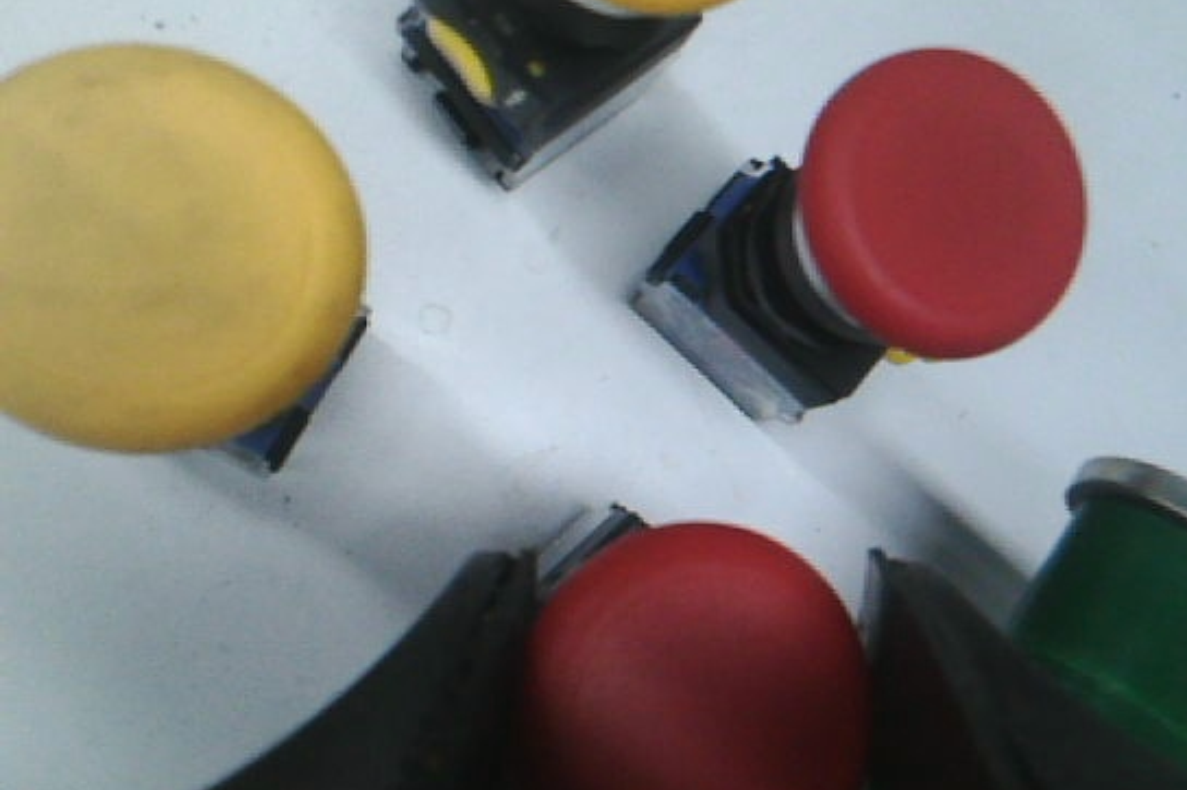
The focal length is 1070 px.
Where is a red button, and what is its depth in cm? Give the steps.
Pixel: (686, 751)
Edge pixels: (515, 697), (865, 747)
Apparent size = √((865 - 515)² + (747 - 697)²) = 354 px
Actual size ≈ 3.6 cm
Distance = focal length × actual size / apparent size = 1070 × 3.6 / 354 = 10.9 cm
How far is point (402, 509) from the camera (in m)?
0.177
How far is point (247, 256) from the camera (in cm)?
10.1
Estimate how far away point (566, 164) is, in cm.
19.1
